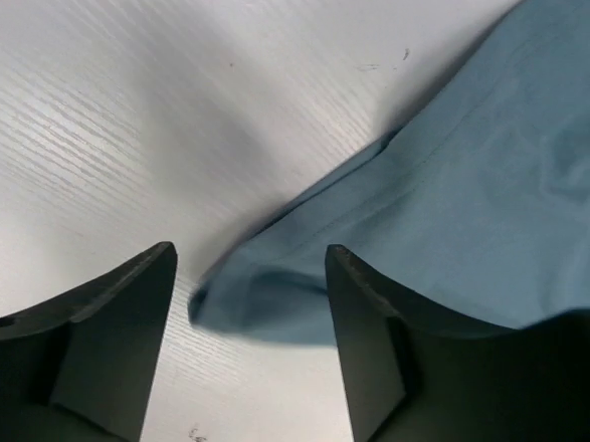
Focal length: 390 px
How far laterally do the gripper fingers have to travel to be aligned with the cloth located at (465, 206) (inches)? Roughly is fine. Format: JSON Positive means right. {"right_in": 4}
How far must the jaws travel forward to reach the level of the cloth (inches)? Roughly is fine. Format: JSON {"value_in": 2}
